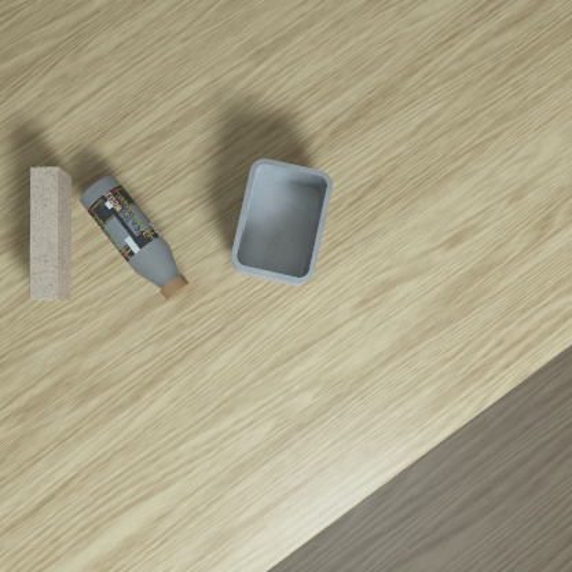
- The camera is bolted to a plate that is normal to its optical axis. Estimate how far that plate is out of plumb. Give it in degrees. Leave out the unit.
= 86
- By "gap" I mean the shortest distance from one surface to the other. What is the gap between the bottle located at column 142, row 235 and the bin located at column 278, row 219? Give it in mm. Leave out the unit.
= 51
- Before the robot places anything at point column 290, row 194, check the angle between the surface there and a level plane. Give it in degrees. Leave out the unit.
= 0
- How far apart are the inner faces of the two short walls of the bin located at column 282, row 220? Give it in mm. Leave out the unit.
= 105
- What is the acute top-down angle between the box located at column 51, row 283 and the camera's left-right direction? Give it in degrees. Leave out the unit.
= 89
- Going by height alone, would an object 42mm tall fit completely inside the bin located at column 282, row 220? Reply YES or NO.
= YES.
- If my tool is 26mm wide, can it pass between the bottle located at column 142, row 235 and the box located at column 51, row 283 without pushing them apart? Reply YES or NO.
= NO.
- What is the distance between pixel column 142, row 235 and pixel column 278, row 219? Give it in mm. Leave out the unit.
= 152
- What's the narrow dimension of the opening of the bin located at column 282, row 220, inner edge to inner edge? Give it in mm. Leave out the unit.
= 74
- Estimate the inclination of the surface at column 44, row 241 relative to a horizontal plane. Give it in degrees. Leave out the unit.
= 0
